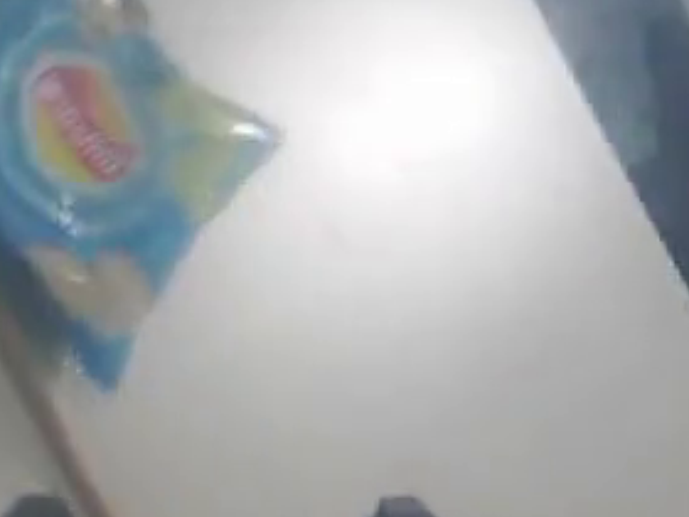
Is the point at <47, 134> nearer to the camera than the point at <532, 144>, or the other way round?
point at <47, 134>
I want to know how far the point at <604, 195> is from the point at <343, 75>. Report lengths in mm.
267
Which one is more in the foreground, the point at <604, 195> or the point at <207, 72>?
point at <207, 72>
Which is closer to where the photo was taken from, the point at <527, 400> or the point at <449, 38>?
point at <527, 400>
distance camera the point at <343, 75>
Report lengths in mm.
604
